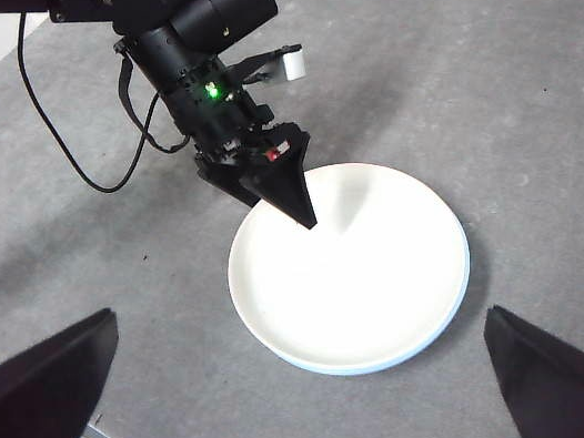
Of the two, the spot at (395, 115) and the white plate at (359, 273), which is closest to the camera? the white plate at (359, 273)
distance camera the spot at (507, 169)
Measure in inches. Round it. 19in
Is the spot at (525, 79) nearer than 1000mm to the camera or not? yes
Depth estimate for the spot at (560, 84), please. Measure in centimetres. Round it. 52cm
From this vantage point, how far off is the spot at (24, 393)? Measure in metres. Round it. 0.09m
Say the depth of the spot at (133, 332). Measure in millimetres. 479mm
